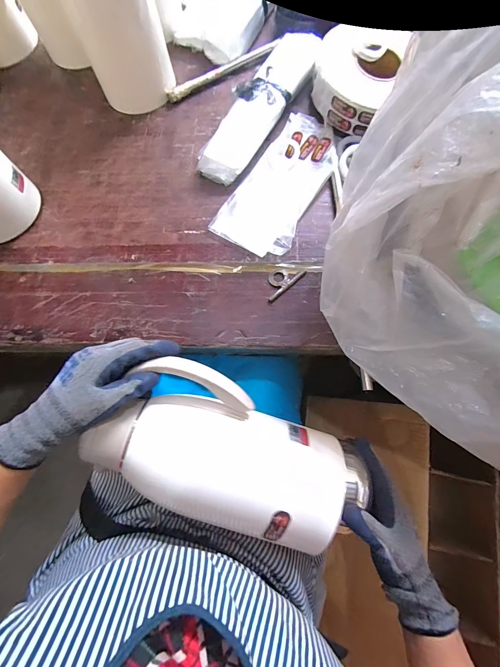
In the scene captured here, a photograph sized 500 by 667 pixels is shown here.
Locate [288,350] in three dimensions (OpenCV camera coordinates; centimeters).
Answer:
(5.7, 2.5, 47.0)

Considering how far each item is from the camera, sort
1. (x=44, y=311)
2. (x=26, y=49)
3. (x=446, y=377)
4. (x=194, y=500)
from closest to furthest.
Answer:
(x=446, y=377) → (x=194, y=500) → (x=44, y=311) → (x=26, y=49)

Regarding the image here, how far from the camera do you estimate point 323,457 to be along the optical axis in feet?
1.151

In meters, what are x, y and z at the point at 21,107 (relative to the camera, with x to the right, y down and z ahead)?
(-0.434, -0.428, 0.597)

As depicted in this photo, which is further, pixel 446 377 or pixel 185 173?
pixel 185 173

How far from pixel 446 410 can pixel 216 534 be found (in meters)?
0.305

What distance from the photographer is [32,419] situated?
0.963ft

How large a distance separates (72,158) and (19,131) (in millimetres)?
124

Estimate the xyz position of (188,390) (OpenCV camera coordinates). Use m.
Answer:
(-0.070, 0.065, 0.361)

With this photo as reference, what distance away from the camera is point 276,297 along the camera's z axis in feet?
1.543

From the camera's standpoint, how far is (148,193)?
535 mm

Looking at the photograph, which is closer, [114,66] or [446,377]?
[446,377]

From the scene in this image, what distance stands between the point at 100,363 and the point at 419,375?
0.305 meters

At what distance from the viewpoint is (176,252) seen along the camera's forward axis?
19.64 inches

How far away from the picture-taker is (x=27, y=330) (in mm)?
470

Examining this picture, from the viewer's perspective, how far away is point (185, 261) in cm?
49.4

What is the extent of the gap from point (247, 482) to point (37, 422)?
0.708 feet

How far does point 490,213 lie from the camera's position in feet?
0.904

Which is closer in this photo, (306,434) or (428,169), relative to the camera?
(428,169)

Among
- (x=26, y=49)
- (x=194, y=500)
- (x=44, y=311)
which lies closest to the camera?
(x=194, y=500)

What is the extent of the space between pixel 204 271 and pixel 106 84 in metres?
0.399

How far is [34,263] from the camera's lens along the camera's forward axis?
504 mm

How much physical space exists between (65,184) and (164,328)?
320mm
